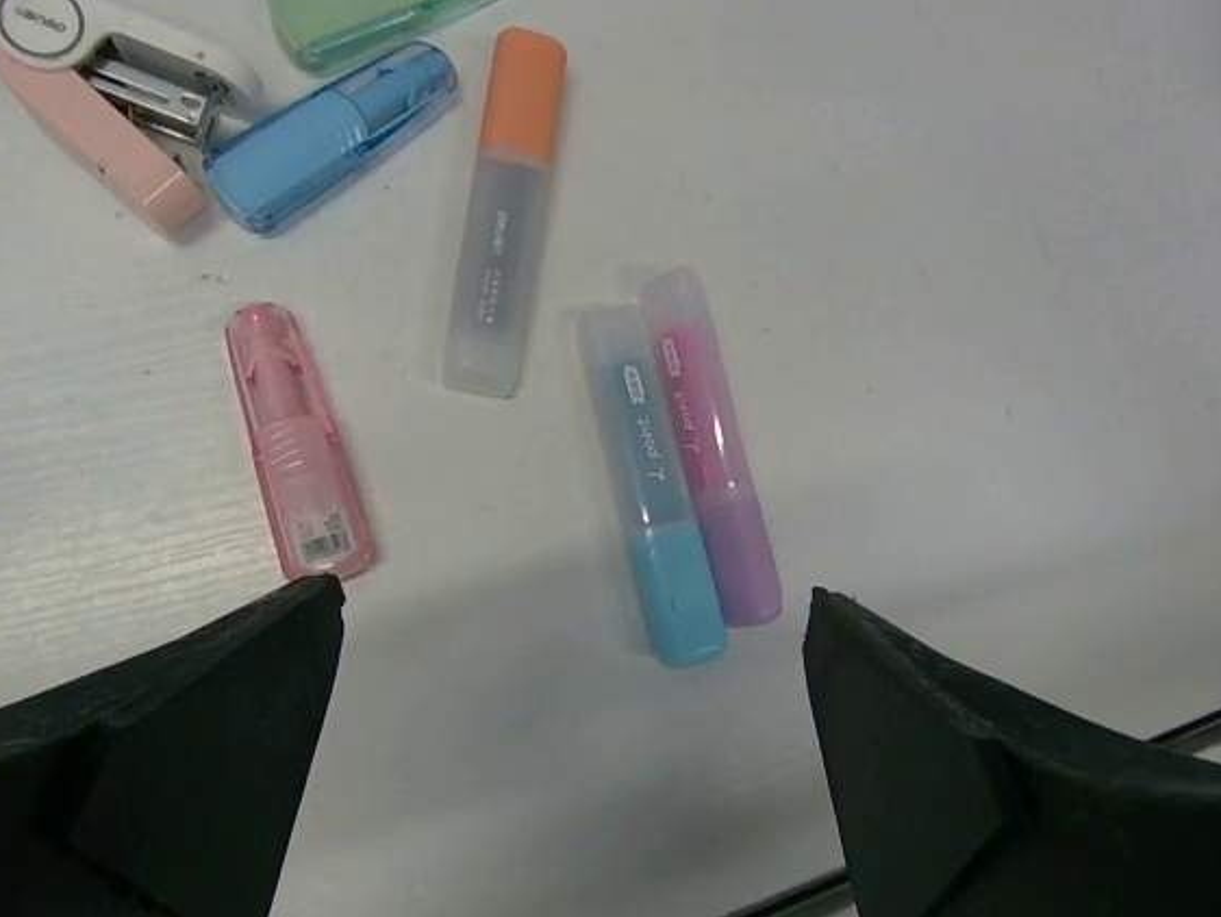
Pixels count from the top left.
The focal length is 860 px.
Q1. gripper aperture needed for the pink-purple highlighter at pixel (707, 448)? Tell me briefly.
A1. About 2.1 centimetres, judging by the image.

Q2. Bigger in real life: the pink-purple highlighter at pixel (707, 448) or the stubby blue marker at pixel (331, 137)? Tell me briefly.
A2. Looks like the pink-purple highlighter.

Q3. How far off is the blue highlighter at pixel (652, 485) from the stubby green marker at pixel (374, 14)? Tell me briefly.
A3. About 17.0 centimetres, straight-line.

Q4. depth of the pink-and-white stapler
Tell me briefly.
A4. About 24.0 centimetres from the camera.

